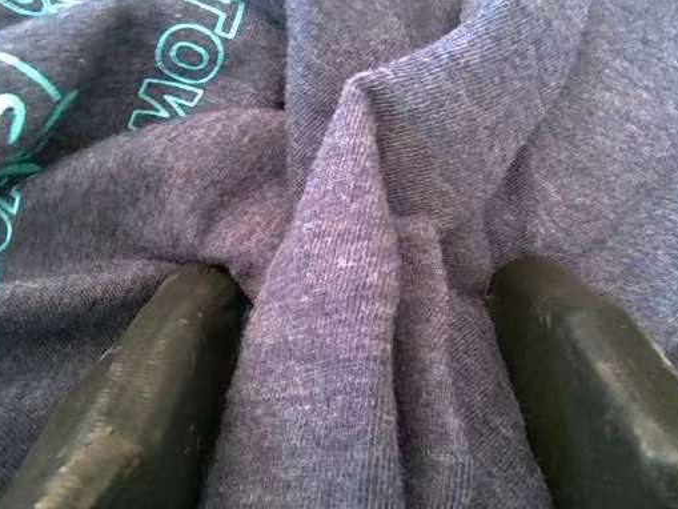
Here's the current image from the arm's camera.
range to the navy fabric near (352, 280): 69 mm
the spot at (556, 273) distance from viewpoint: 82 mm
estimated 3D distance, the spot at (644, 324) to the navy fabric near (352, 280): 58 mm
relative depth the spot at (644, 324) wrt the spot at (416, 476): 27 mm
sensor-to-spot at (53, 329) distance: 80 mm
the spot at (325, 232) depth estimate: 72 mm
